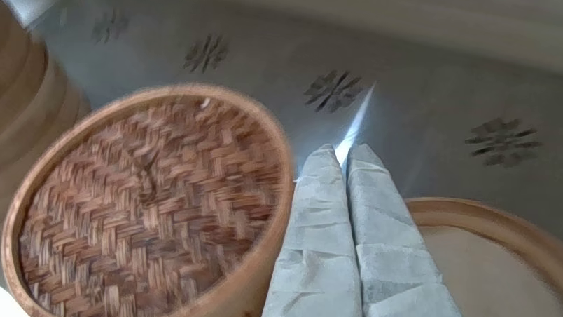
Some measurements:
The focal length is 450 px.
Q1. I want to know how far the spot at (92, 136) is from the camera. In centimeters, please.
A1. 49.1 centimeters

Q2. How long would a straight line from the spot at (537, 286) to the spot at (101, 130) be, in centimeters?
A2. 45.3 centimeters

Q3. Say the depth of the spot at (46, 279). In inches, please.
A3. 15.8 inches

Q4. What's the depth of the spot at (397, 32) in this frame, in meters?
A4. 0.780 meters

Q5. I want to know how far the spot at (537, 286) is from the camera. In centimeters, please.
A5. 37.5 centimeters

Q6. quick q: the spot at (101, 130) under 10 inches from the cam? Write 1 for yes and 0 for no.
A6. 0

